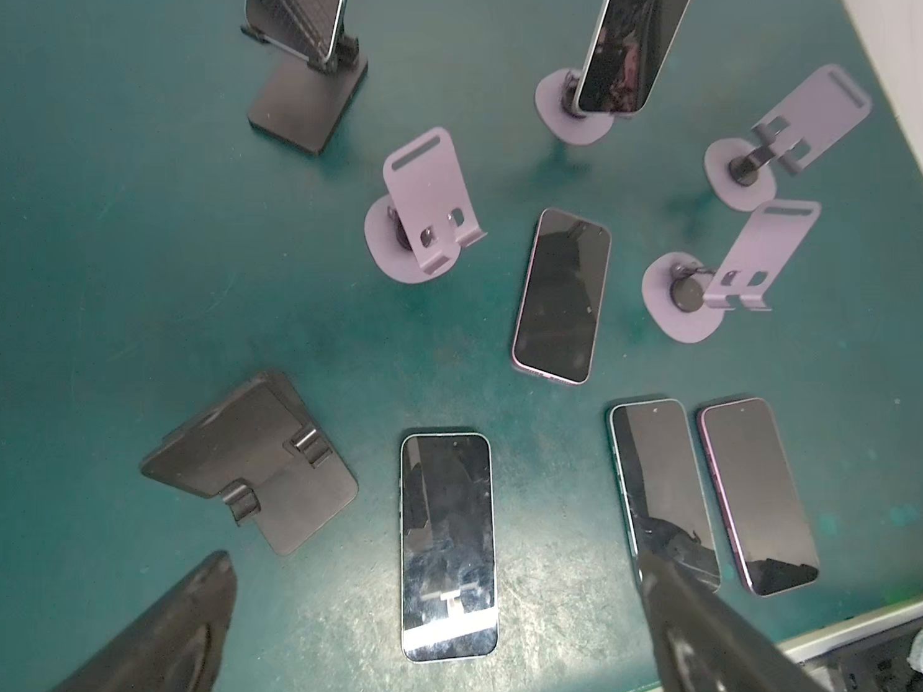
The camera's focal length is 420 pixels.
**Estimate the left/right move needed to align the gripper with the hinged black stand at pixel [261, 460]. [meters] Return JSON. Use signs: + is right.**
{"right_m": -0.104}

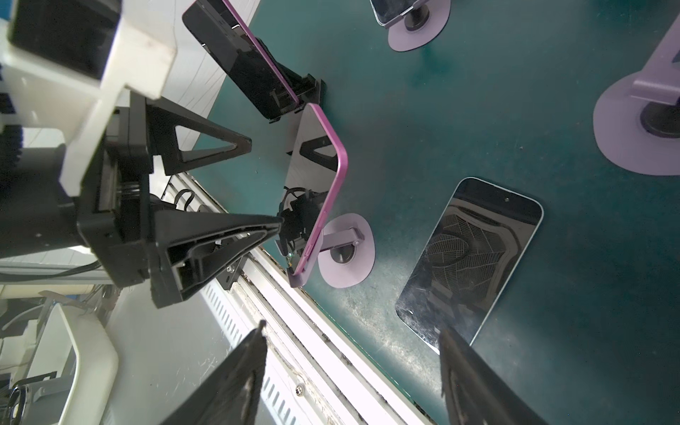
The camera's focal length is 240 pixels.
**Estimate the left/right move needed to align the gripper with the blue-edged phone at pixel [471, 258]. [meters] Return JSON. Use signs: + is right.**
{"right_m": 0.108}

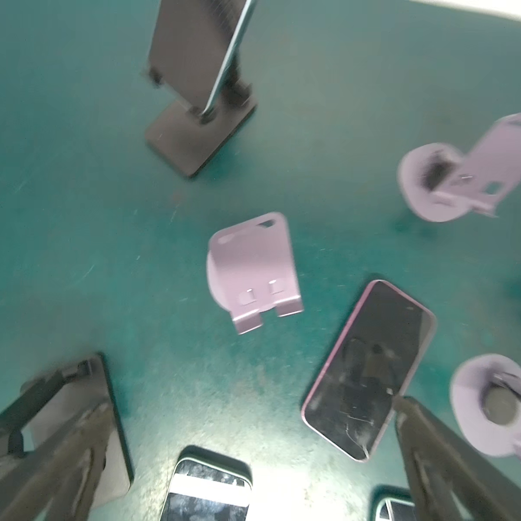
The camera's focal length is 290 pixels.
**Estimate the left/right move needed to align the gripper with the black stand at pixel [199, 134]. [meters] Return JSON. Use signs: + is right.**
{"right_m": -0.050}

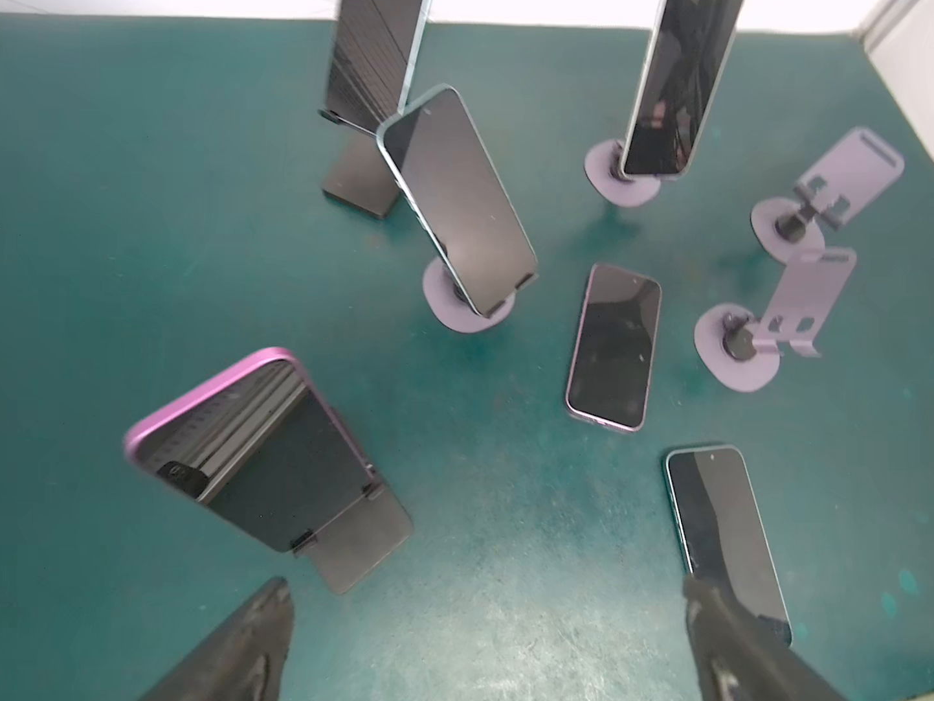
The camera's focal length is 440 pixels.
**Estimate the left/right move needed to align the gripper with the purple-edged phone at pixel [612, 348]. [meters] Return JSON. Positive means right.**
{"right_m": 0.121}

